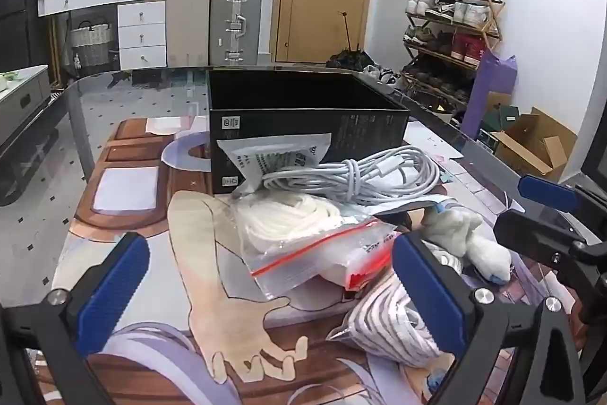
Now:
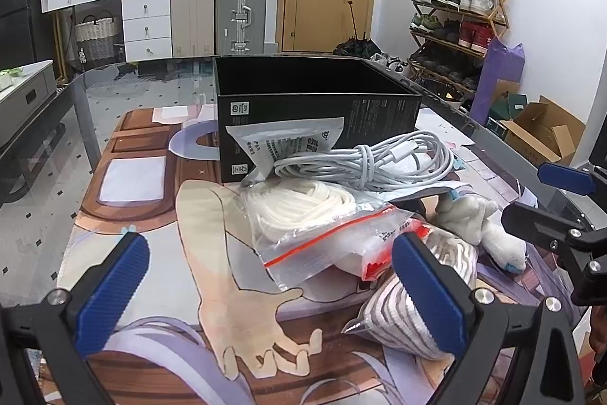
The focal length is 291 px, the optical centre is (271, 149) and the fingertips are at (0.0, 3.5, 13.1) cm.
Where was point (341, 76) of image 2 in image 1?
[331, 91]
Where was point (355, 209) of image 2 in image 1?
[340, 222]
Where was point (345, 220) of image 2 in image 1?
[330, 233]
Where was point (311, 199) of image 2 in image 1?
[298, 211]
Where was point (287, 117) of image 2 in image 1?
[276, 132]
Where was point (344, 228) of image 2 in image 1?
[329, 240]
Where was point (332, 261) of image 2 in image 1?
[317, 271]
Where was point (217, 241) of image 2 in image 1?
[207, 250]
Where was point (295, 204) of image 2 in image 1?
[282, 216]
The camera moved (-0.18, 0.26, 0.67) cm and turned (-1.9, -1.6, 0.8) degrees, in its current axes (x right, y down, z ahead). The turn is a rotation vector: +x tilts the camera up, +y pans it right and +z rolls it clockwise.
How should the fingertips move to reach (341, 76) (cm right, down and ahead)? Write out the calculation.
In image 1: (331, 91)
Lens distortion: small
Without the rotation = (331, 91) rotated by (1.9, 1.6, -0.8) degrees = (339, 80)
Shift in y = 80 - 76 = 4 px, too small to triangulate
Depth by eye ≈ 32.9 cm
Right of the camera ≈ 8.2 cm
Down from the camera ≈ -8.6 cm
From the fingertips = (right, down, depth) - fingertips = (8.2, -8.6, 32.9) - (0.0, 3.5, 13.1) = (8.2, -12.1, 19.8) cm
Between the fingers? no
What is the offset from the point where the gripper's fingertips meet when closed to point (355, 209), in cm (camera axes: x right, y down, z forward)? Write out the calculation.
In image 1: (340, 222)
Lens distortion: small
Without the rotation = (340, 222) rotated by (1.9, 1.6, -0.8) degrees = (349, 211)
Shift in x = 349 - 355 = -6 px, too small to triangulate
Depth by eye ≈ 14.4 cm
Right of the camera ≈ 4.3 cm
Down from the camera ≈ 3.1 cm
From the fingertips = (right, down, depth) - fingertips = (4.3, 3.1, 14.4) - (0.0, 3.5, 13.1) = (4.3, -0.4, 1.3) cm
Between the fingers? maybe
